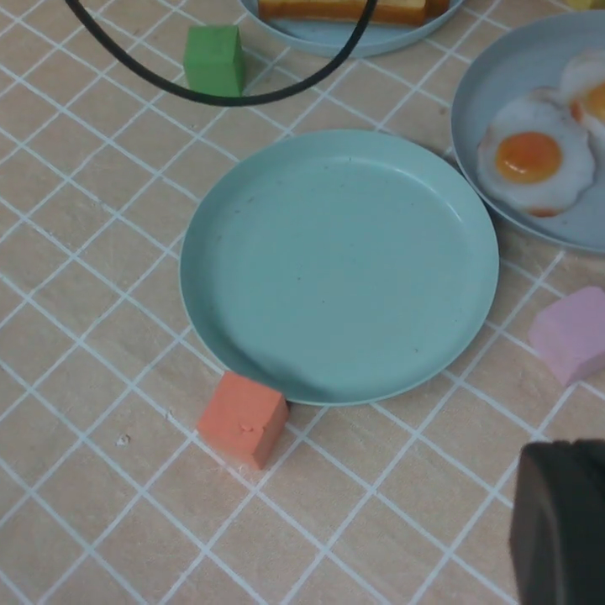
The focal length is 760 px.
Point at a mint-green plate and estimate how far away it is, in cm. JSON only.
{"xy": [340, 261], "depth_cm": 46.7}
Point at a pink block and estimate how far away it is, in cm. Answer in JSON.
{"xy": [583, 334], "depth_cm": 39.4}
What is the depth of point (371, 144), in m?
0.490
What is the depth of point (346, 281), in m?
0.461
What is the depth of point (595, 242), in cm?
45.0
